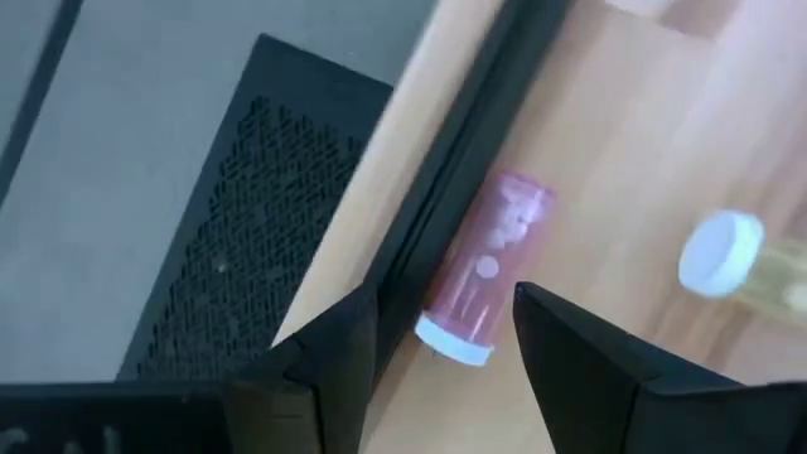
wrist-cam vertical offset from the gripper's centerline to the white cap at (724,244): up: 0.4 inches
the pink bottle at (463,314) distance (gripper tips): 1.9 inches
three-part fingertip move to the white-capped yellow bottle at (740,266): right: 3.4 inches, up: 0.2 inches, forward: 0.4 inches
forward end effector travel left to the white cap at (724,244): 0.6 inches
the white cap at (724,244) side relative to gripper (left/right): right
